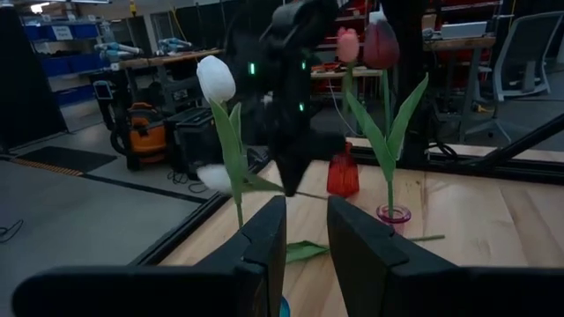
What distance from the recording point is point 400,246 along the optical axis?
6.7cm

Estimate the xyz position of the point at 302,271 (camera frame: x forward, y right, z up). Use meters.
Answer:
(0.427, 0.028, -0.166)

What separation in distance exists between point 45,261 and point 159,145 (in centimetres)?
130.8

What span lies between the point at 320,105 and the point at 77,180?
279.4 centimetres

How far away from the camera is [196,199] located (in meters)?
2.271

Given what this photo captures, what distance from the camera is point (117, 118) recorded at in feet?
9.664

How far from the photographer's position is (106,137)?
154.78 inches

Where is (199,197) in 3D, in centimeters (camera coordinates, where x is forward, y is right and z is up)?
(229.7, -67.9, -29.6)

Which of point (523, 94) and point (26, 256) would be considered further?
point (523, 94)

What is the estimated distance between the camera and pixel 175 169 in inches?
108.87

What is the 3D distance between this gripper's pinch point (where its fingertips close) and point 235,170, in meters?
0.169

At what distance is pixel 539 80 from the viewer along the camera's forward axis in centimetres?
252.3

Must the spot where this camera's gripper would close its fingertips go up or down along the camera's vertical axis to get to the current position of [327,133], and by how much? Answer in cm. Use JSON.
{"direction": "up", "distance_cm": 5.5}

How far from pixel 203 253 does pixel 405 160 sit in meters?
0.504

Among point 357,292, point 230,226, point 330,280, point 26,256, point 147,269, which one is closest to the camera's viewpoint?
point 147,269

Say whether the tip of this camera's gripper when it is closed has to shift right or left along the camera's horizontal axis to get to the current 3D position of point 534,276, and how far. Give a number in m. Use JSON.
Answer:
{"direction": "right", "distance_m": 0.021}

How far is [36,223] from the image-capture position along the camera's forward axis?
7.157 ft

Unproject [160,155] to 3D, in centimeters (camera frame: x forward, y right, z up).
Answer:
(284.7, -123.1, 5.6)

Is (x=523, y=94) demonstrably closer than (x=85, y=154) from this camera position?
Yes

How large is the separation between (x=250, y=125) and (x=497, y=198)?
1.639ft

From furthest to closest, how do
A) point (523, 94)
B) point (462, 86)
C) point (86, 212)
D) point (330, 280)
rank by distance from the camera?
point (462, 86)
point (523, 94)
point (86, 212)
point (330, 280)

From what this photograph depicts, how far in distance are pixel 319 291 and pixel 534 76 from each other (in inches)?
123.72

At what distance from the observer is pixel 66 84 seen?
172.91 inches

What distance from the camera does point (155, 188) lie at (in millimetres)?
2497

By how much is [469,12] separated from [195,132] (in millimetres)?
3310

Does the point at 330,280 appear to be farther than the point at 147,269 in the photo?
Yes

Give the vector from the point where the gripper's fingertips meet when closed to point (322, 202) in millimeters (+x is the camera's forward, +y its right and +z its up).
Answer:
(483, 69, -68)
